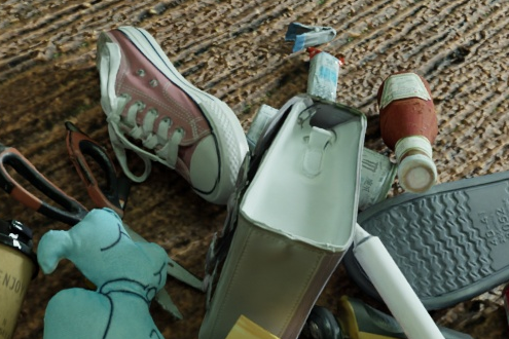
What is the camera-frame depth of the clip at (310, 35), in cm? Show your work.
Edges: (285, 40), (331, 27)
Actual size parallel to the image plane: about 5.3 cm
Size in pixels = sqrt((331 - 285)^2 + (40 - 27)^2) = 48 px
Focal length: about 940 px
Distance = focal length * actual size / size in pixels = 940 * 5.3 / 48 = 103.8 cm
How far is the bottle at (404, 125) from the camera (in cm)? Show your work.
Edges: (404, 73), (414, 192)
Actual size parallel to the image plane: about 11.7 cm
Size in pixels = sqrt((414 - 404)^2 + (192 - 73)^2) = 119 px
Distance = focal length * actual size / size in pixels = 940 * 11.7 / 119 = 92.4 cm
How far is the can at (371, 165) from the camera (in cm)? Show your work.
Edges: (250, 124), (391, 188)
Actual size parallel to the image plane: about 15.0 cm
Size in pixels = sqrt((391 - 250)^2 + (188 - 124)^2) = 155 px
Distance = focal length * actual size / size in pixels = 940 * 15.0 / 155 = 91.0 cm
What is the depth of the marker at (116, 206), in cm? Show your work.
Edges: (117, 175), (87, 279)
Actual size parallel to the image plane: about 9.6 cm
Size in pixels = sqrt((117 - 87)^2 + (279 - 175)^2) = 108 px
Distance = focal length * actual size / size in pixels = 940 * 9.6 / 108 = 83.6 cm
